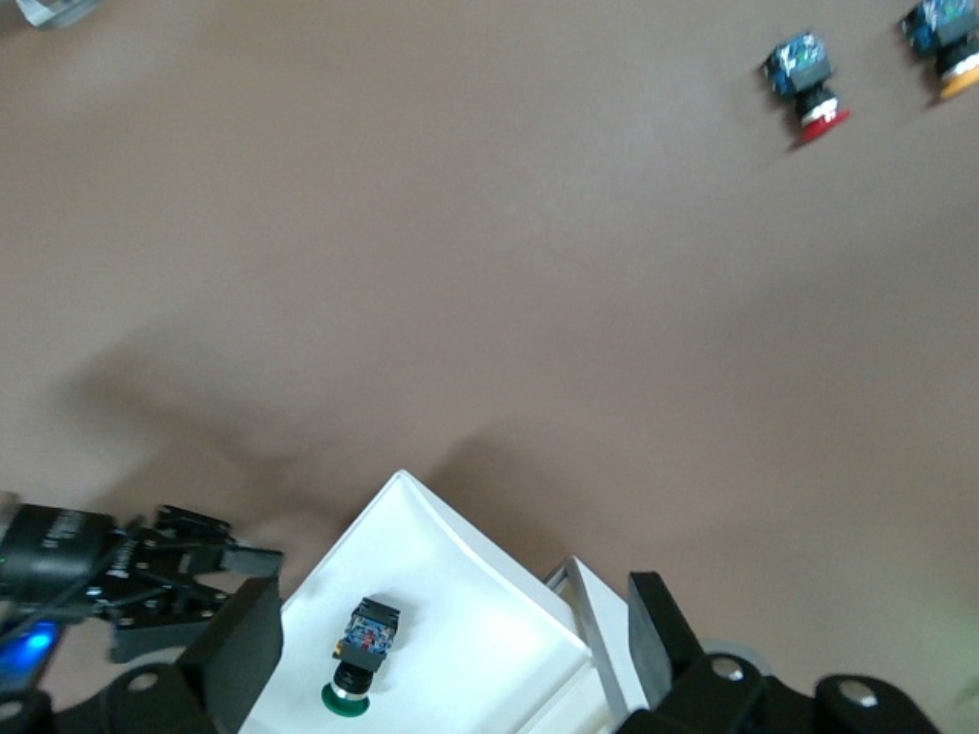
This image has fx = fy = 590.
<question>What's the approach-axis offset to the drawer located at (459, 612) from the fingertips?
A. 50 cm
B. 28 cm
C. 16 cm</question>
<answer>B.</answer>
<question>What's the image-vertical offset of the drawer located at (459, 612) from the gripper's line in the wrist camera?
A. up 17 cm
B. down 17 cm</question>
<answer>B.</answer>
